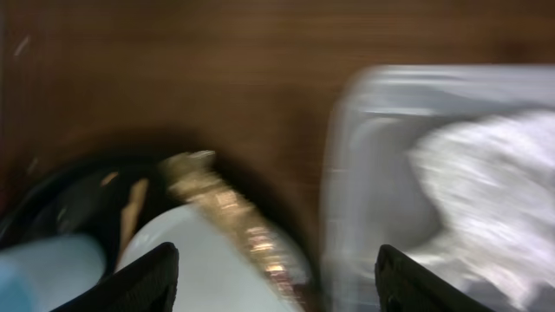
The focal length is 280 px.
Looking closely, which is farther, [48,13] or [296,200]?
[48,13]

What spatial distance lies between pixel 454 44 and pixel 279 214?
0.217m

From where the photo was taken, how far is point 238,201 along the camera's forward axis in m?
0.261

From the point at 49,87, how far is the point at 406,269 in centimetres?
36.4

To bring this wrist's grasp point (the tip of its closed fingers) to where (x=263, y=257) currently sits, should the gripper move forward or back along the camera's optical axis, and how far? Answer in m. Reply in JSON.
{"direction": "forward", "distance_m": 0.151}

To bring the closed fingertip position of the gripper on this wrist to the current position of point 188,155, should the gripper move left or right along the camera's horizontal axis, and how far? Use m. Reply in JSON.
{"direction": "left", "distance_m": 0.084}

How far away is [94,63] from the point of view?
28.7 centimetres

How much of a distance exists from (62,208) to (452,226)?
0.374 metres

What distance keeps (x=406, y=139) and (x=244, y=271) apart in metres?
0.195

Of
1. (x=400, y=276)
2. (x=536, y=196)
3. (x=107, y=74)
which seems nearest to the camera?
(x=400, y=276)

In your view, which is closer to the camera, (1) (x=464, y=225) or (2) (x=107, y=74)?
(1) (x=464, y=225)

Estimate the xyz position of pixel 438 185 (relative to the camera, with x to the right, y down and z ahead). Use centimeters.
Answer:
(13.4, 2.5, 23.0)

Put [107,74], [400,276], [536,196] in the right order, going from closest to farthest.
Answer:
[400,276] → [536,196] → [107,74]

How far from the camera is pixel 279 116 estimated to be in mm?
268

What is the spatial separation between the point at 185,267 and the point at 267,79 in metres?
0.201

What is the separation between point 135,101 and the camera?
0.284 meters

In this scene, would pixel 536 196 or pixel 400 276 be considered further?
pixel 536 196

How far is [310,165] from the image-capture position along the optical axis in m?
0.266

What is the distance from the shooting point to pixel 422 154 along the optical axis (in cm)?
23.4

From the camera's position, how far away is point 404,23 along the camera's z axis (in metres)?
0.251

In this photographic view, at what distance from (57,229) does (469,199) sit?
0.393 meters

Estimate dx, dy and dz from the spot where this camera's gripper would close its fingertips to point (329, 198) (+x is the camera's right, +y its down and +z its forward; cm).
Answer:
(5.1, 0.5, 16.8)

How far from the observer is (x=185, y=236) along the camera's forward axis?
27.6 centimetres

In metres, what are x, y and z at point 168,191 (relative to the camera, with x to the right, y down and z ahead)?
(-0.105, 0.036, 0.276)

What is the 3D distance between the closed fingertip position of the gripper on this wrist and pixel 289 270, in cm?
16.8

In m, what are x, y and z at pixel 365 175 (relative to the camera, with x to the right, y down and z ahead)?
(0.082, 0.019, 0.257)

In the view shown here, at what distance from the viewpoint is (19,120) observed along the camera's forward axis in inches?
11.75
